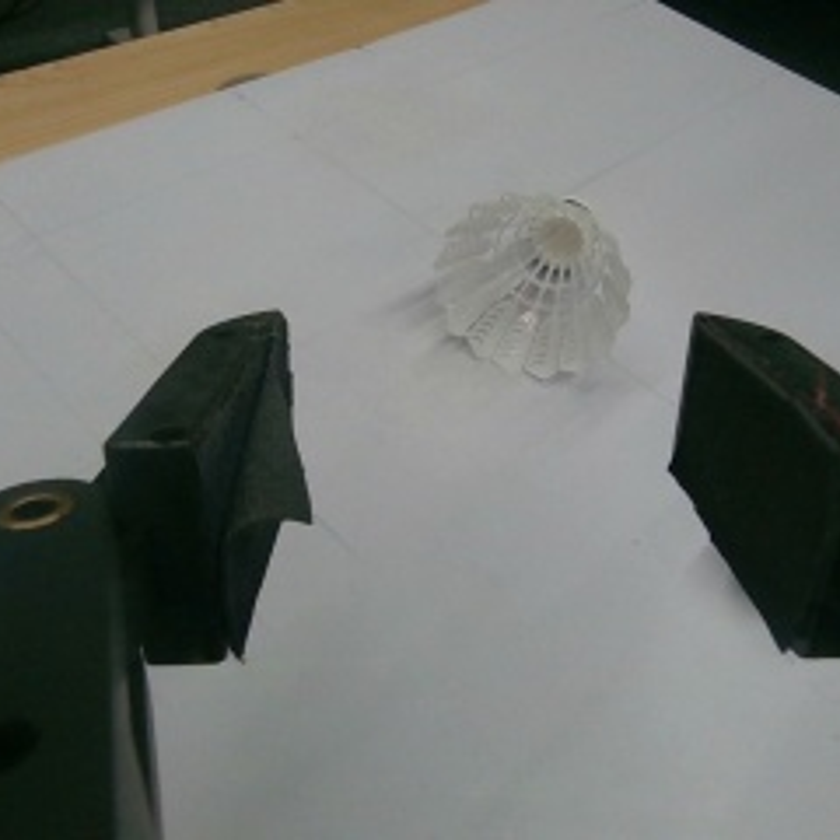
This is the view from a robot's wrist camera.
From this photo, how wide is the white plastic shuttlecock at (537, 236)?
Probably around 6.3 centimetres.
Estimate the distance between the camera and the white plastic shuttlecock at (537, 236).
It's 25.1 centimetres away.
